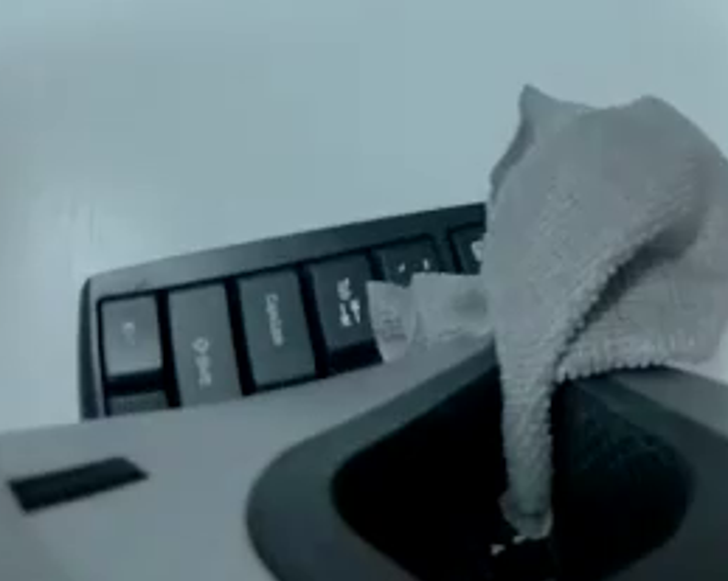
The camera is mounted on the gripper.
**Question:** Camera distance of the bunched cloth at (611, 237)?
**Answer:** 82 mm or so.

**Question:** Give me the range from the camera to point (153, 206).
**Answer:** About 149 mm.

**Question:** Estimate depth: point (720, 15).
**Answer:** It's 212 mm away.

